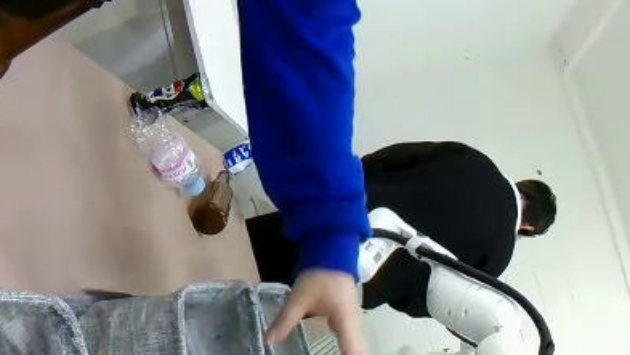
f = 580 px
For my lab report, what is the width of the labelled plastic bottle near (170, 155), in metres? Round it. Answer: Roughly 0.06 m.
